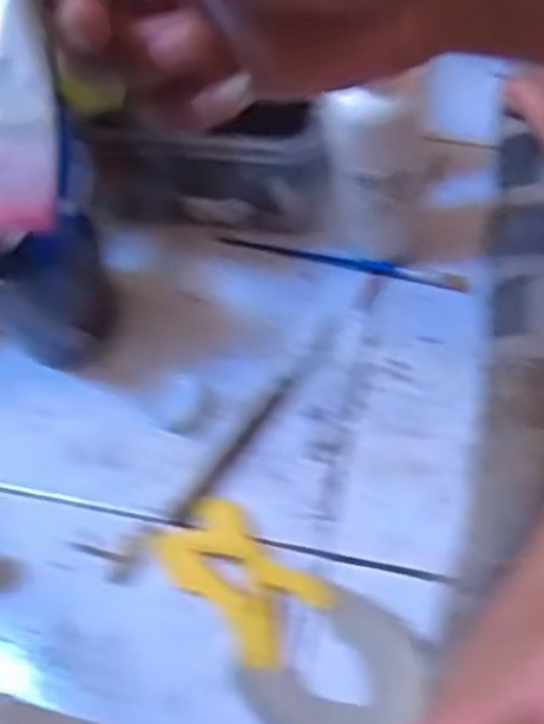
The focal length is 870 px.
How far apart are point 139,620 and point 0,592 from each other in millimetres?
78

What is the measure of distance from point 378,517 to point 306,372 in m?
0.099

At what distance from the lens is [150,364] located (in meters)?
0.542

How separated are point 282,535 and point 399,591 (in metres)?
0.070

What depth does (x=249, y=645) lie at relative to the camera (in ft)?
1.495

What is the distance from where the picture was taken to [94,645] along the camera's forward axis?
0.476m

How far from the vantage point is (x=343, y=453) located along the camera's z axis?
0.503 meters

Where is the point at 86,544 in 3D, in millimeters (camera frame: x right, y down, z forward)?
(-101, 101, 497)

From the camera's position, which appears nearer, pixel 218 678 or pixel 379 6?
pixel 379 6

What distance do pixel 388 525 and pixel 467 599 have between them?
2.63 inches

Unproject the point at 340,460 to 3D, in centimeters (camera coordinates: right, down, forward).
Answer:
(4.0, 5.6, 50.1)

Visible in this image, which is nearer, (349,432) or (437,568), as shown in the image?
(437,568)

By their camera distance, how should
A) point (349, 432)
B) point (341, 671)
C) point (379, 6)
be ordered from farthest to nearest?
point (349, 432) > point (341, 671) > point (379, 6)

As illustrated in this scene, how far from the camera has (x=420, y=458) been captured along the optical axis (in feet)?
1.625

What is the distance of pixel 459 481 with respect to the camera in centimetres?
48.3

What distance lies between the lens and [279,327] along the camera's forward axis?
545 mm

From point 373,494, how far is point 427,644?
0.086 meters

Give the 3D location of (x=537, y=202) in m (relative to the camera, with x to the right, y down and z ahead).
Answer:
(0.164, -0.099, 0.524)

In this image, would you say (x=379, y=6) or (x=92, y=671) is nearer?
(x=379, y=6)

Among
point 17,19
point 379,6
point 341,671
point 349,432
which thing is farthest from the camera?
point 349,432

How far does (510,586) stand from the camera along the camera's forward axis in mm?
403

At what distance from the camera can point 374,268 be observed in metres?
0.552
